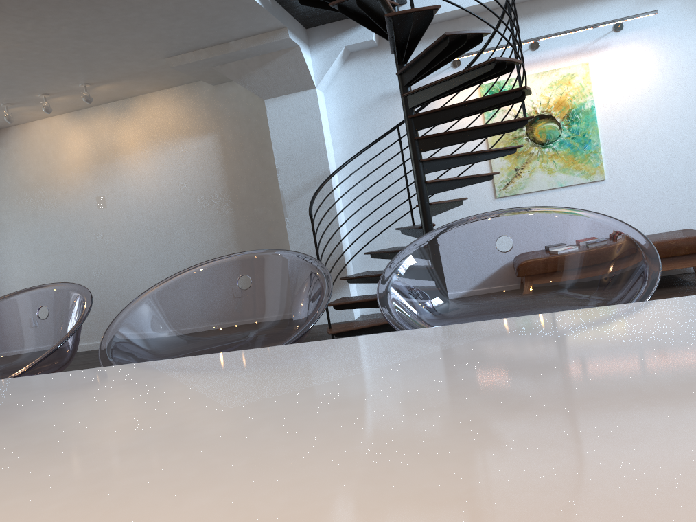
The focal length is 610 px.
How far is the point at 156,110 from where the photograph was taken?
7.31 m

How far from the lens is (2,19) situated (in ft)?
15.0

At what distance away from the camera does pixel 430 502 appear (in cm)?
38

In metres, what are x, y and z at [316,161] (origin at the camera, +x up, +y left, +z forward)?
(1.08, 0.34, 6.61)

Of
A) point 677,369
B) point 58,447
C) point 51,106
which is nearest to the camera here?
point 677,369

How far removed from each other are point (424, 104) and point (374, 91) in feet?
5.61

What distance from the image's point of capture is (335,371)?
771 millimetres

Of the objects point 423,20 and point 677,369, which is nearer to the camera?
point 677,369

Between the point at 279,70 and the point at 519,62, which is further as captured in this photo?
the point at 279,70

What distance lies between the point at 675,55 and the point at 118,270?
6666mm

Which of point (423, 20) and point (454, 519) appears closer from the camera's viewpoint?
point (454, 519)

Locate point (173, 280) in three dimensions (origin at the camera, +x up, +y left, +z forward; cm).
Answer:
(-5, 44, 154)

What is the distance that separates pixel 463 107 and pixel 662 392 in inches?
183

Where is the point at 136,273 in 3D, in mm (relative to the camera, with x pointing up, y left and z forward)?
(-149, 2628, 7579)

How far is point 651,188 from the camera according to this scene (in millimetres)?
6144

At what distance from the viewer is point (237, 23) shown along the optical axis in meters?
5.48

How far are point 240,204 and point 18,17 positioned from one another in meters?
3.08

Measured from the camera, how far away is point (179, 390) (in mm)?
810

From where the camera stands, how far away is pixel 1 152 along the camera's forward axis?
7867 millimetres

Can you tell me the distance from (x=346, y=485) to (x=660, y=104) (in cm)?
665

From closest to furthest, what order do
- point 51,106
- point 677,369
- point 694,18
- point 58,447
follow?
point 677,369 → point 58,447 → point 694,18 → point 51,106

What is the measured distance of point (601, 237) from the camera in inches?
49.3

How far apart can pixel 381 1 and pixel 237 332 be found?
3.55 meters
